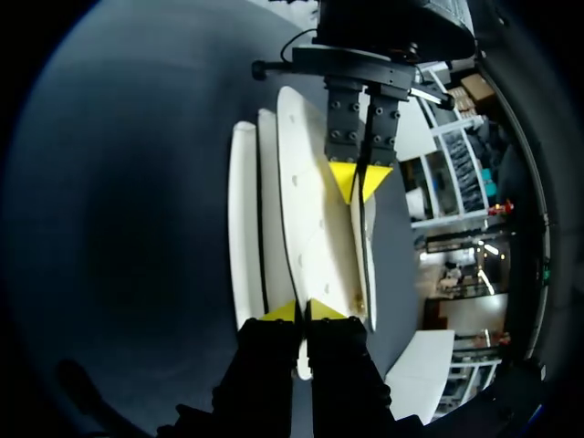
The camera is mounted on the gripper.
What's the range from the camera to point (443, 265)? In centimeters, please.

308.5 cm

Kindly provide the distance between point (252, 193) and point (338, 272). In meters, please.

0.093 m

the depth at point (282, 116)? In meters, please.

0.115 m

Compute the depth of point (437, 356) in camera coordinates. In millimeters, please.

318 mm

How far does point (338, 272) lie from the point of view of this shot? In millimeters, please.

146 mm

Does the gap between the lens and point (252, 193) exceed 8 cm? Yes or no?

Yes

